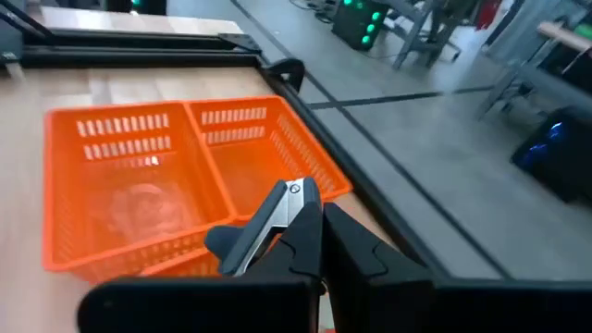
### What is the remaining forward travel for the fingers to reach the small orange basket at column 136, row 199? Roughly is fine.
Estimated 15 centimetres.

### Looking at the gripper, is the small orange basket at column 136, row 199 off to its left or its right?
left

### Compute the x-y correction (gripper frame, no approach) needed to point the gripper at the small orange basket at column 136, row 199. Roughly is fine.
You'd move 15 centimetres to the left and 7 centimetres down.

